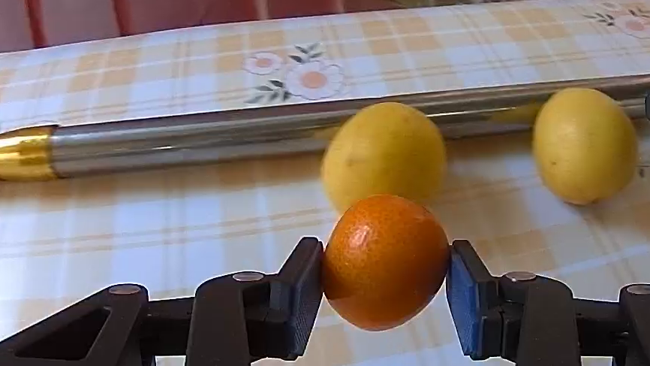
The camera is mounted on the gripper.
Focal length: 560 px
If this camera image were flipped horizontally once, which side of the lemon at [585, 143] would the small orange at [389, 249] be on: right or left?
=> Right.
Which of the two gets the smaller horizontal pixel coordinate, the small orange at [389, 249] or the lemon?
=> The small orange.
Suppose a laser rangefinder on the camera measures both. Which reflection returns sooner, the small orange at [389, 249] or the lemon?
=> The small orange.
